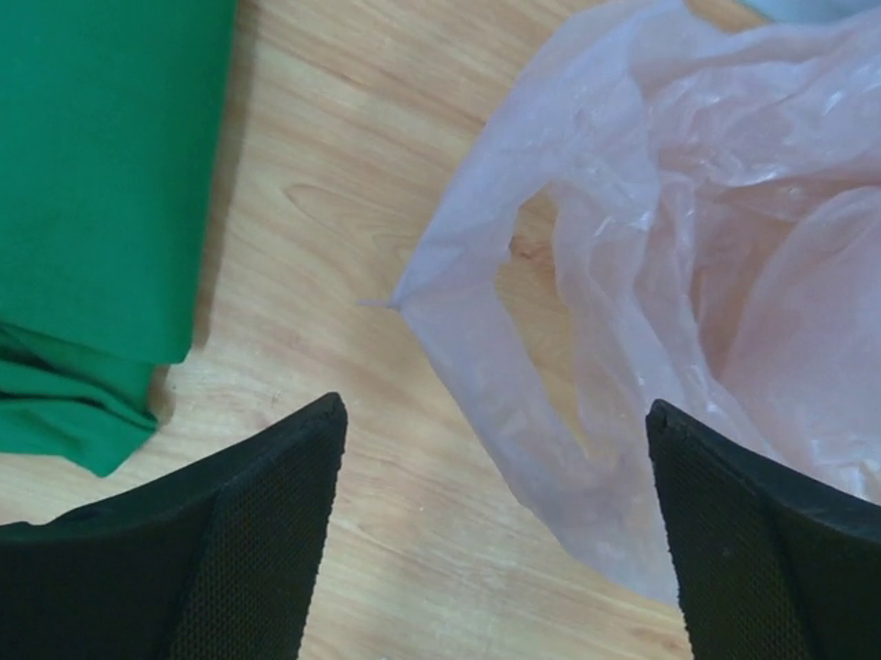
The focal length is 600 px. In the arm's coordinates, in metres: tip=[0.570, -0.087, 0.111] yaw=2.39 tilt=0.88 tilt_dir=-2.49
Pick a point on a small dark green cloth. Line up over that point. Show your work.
Small dark green cloth: at (65, 90)
Spot straight below the gripper: (458, 384)
Error right in the image ≈ -0.120 m
Error up in the image ≈ 0.088 m
Image right, in the arm's axes = (cos(yaw), sin(yaw)) = (cos(2.39), sin(2.39)) = (-0.731, 0.683)
Image up, in the arm's axes = (-sin(yaw), cos(yaw)) = (-0.683, -0.731)
Move = error right * image right + error up * image up = -0.120 * (-0.731, 0.683) + 0.088 * (-0.683, -0.731) = (0.028, -0.146) m
Goal = tip + move = (0.570, -0.087) + (0.028, -0.146) = (0.598, -0.233) m
Distance to move = sqrt(0.028^2 + (-0.146)^2) = 0.149 m
Lined up before the move (within 0.02 m)? 0.149 >= 0.02, so no
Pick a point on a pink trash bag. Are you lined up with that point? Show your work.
Pink trash bag: at (803, 175)
Spot straight below the gripper: (458, 384)
Error right in the image ≈ 0.125 m
Error up in the image ≈ 0.079 m
Image right, in the arm's axes = (cos(yaw), sin(yaw)) = (cos(2.39), sin(2.39)) = (-0.731, 0.683)
Image up, in the arm's axes = (-sin(yaw), cos(yaw)) = (-0.683, -0.731)
Move = error right * image right + error up * image up = 0.125 * (-0.731, 0.683) + 0.079 * (-0.683, -0.731) = (-0.145, 0.028) m
Goal = tip + move = (0.570, -0.087) + (-0.145, 0.028) = (0.425, -0.059) m
Distance to move = sqrt((-0.145)^2 + 0.028^2) = 0.148 m
Lined up (within 0.02 m)? 0.148 >= 0.02, so no
